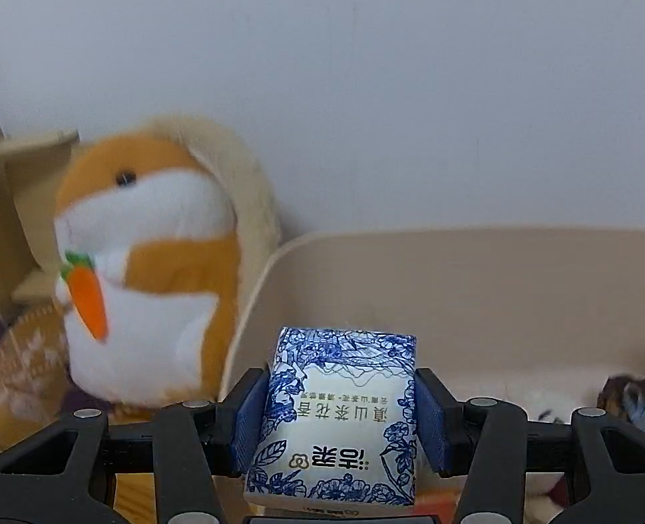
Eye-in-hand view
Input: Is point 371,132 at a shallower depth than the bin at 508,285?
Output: No.
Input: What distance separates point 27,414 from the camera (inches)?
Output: 12.1 in.
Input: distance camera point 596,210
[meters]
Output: 0.376 m.
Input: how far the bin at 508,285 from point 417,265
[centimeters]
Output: 5.8 cm.
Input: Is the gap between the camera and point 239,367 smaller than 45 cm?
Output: Yes.
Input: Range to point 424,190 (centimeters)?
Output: 39.3 cm.
